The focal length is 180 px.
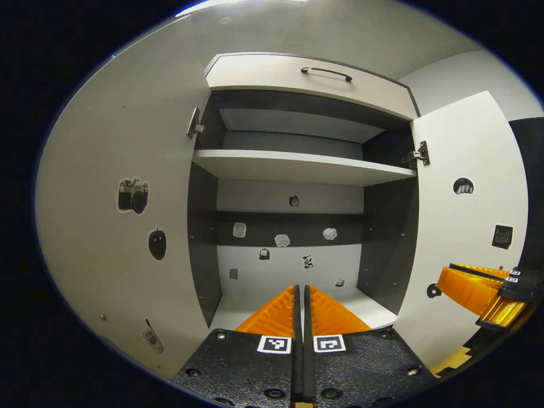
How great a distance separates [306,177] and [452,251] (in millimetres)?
349

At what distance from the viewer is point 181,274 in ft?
0.725

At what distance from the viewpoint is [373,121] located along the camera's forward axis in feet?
1.023

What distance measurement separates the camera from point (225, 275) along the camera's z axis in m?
0.482

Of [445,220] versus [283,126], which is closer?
[445,220]

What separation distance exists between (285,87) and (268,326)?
13.35 inches

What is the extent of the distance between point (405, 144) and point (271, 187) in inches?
14.10

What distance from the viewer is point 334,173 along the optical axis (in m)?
0.332

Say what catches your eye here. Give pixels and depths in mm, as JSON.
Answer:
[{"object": "dark bar handle", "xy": [327, 72], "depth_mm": 252}, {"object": "white shelf", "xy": [301, 167], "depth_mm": 312}]

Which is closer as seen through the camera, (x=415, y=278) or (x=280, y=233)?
(x=415, y=278)

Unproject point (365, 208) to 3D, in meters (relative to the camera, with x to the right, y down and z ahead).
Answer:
(0.264, 0.015, 0.464)

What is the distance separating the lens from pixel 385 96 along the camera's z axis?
256 mm

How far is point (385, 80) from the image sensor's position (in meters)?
0.263

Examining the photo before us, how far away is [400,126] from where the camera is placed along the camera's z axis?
0.292 meters

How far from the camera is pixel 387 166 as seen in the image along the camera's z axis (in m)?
0.271

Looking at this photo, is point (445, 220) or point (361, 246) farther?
point (361, 246)

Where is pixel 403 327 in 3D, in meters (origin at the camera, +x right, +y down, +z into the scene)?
(0.266, 0.308, 0.222)

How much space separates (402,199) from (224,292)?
56.1 centimetres
